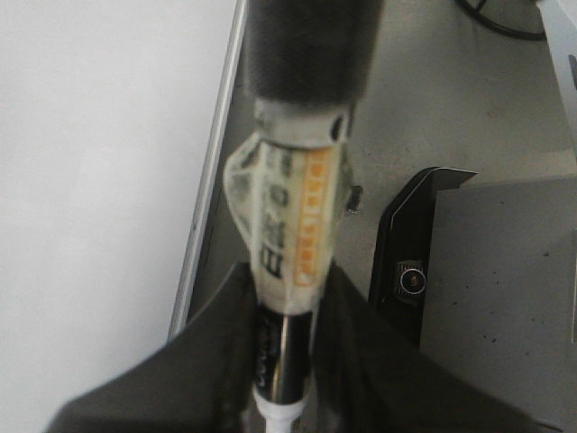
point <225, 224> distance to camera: 1101 mm
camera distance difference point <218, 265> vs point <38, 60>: 770 mm
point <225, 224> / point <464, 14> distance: 820 mm
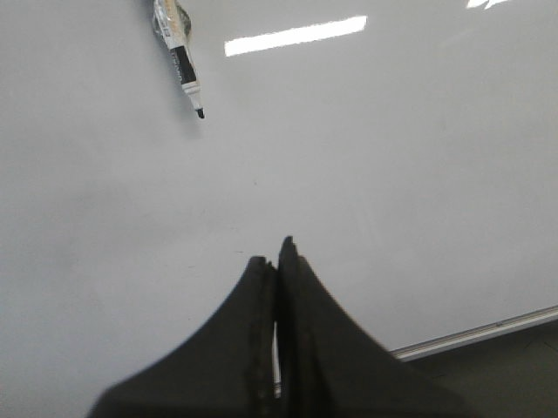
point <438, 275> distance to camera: 459 mm
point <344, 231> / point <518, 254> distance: 200 mm
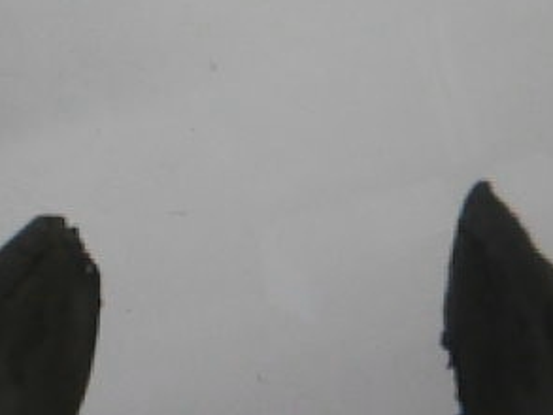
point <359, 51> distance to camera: 396 mm
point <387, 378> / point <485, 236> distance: 372 mm
